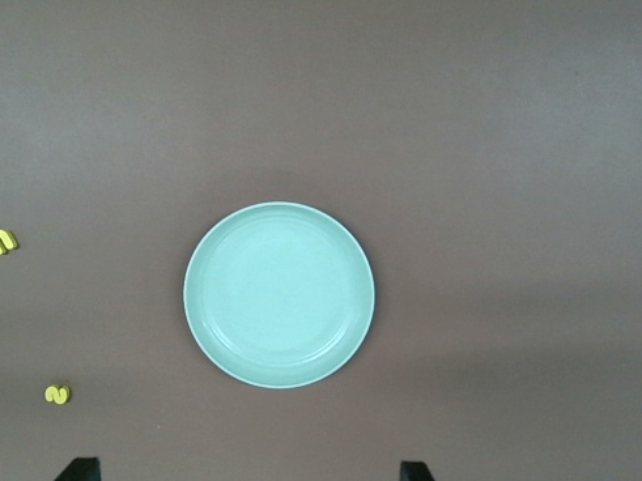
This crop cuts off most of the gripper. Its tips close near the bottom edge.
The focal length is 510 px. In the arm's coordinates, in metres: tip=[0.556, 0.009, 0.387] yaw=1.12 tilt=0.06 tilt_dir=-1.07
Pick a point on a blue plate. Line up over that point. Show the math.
Blue plate: at (277, 286)
Where the gripper would land: (286, 285)
Gap right in the picture ≈ -0.009 m
Gap up in the picture ≈ -0.001 m
Picture right, in the arm's axes = (cos(yaw), sin(yaw)) = (cos(1.12), sin(1.12)) = (0.436, 0.900)
Picture up, in the arm's axes = (-sin(yaw), cos(yaw)) = (-0.900, 0.436)
Move = gap right × picture right + gap up × picture up = -0.009 × (0.436, 0.900) + (-0.001) × (-0.900, 0.436) = (-0.003, -0.009) m
Goal = tip + move = (0.556, 0.009) + (-0.003, -0.009) = (0.553, 0.000) m
Length of the move = √((-0.003)² + (-0.009)²) = 0.009 m
Already lined up (within 0.02 m)? 0.009 < 0.02, so yes
